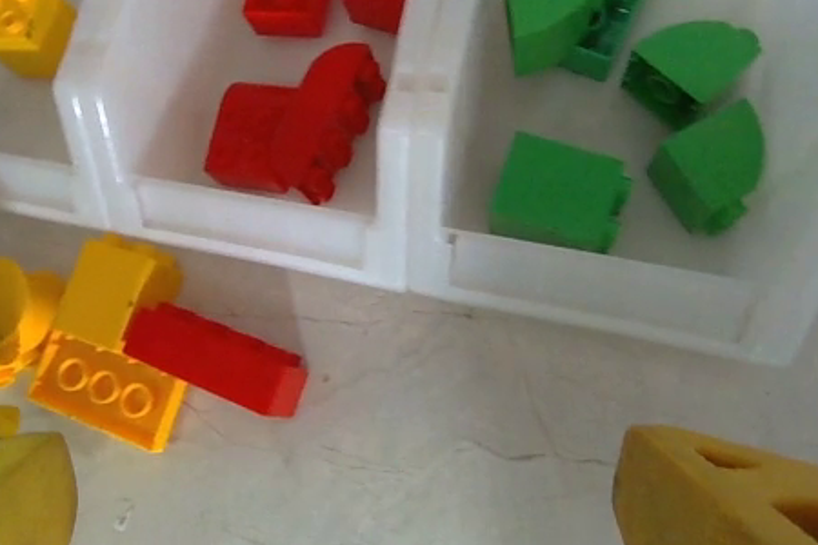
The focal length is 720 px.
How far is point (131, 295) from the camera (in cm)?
27.7
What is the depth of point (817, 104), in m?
0.201
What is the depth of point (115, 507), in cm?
28.6
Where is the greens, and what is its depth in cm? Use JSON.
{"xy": [557, 193], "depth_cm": 24.2}
